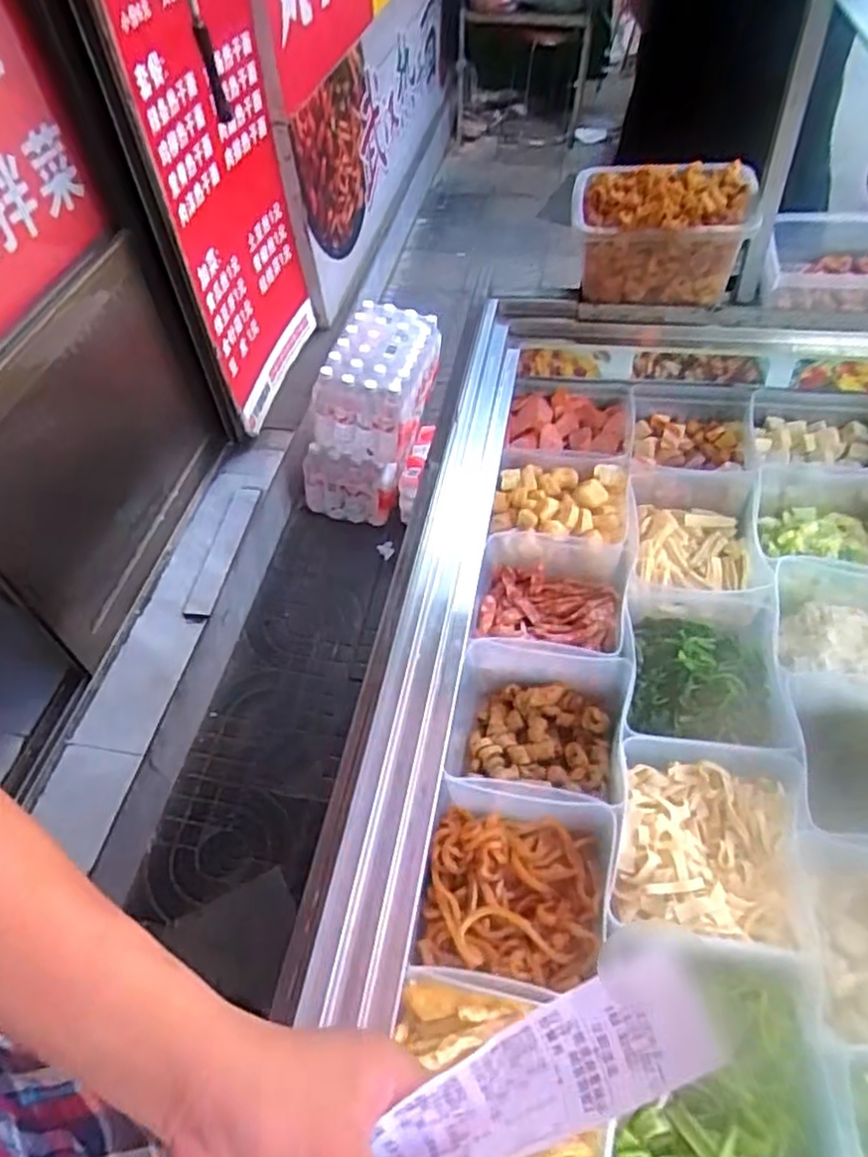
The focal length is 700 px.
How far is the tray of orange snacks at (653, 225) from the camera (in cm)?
83.3
